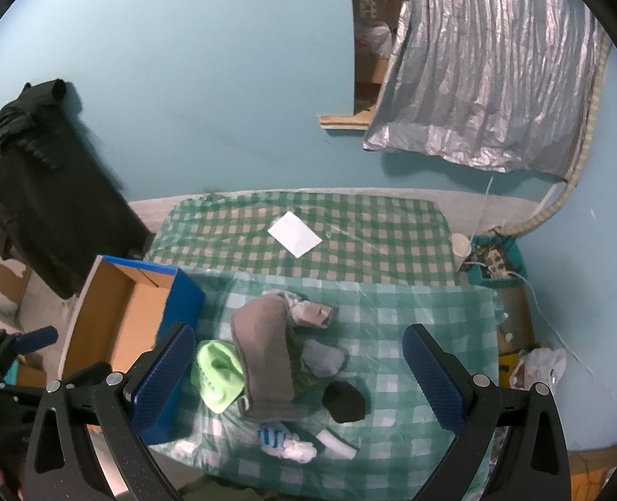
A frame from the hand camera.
farther object (the spot at (144, 410) | the spot at (460, 150)): the spot at (460, 150)
farther object (the spot at (492, 222) | the spot at (430, 149)): the spot at (492, 222)
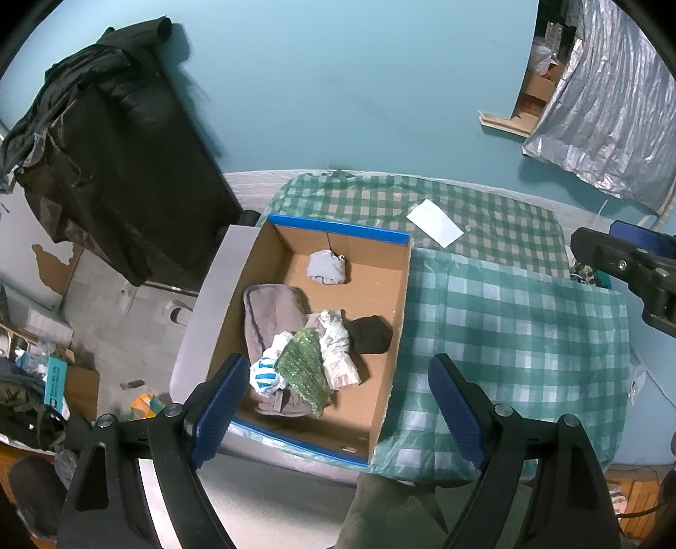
farther object (the spot at (312, 251) | the spot at (515, 211)): the spot at (515, 211)
farther object (the spot at (258, 495) | the spot at (488, 408)): the spot at (258, 495)
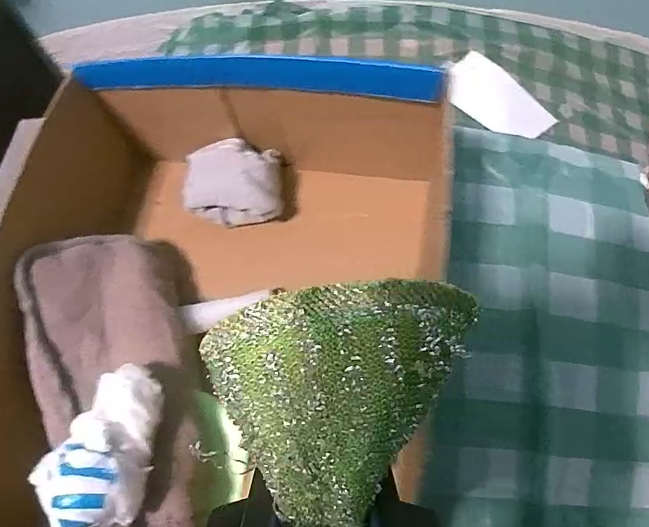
farther object (the spot at (172, 431) | the spot at (596, 98)): the spot at (596, 98)
farther object (the spot at (360, 212) | the spot at (539, 93)): the spot at (539, 93)
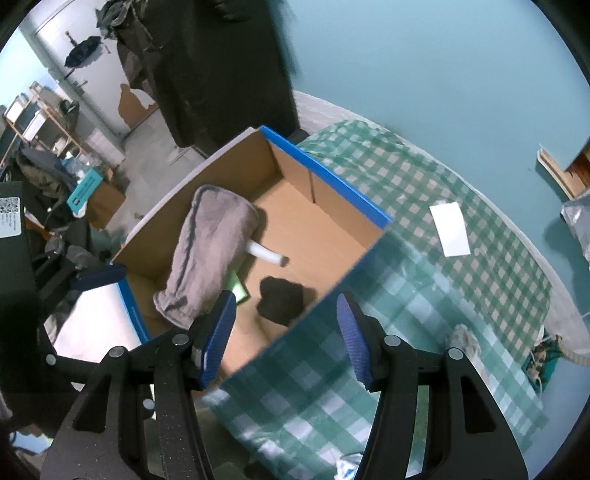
farther object (the spot at (186, 120) | the spot at (284, 371)): the spot at (186, 120)
farther object (the spot at (134, 201) | the spot at (155, 247)): the spot at (134, 201)
